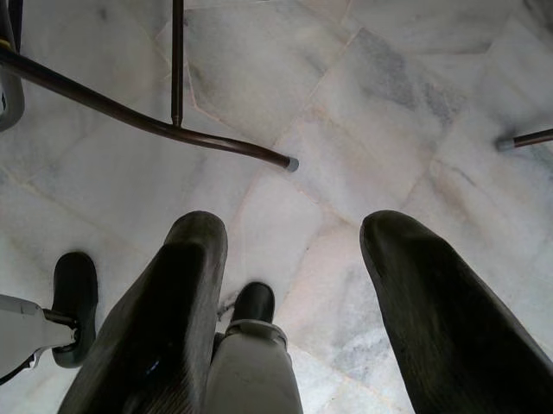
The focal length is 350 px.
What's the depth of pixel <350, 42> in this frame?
71.3 cm
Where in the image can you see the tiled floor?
<389, 103>
